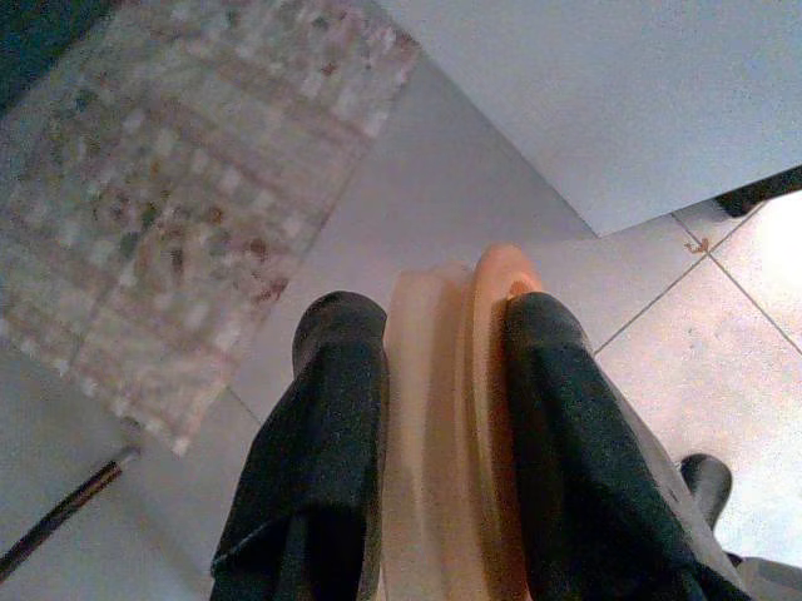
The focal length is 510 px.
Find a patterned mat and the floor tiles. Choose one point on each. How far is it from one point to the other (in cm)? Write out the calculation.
Patterned mat: at (164, 188), depth ≈ 69.7 cm
Floor tiles: at (426, 202), depth ≈ 67.0 cm
Offset across the image ≈ 35.9 cm
Depth offset = 69.7 − 67.0 = 2.7 cm
Straight-line distance = √(offset across the image² + depth offset²) = √(35.9² + 2.7²) = 36.0 cm
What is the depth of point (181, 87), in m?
0.696
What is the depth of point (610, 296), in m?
0.651
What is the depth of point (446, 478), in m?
0.068
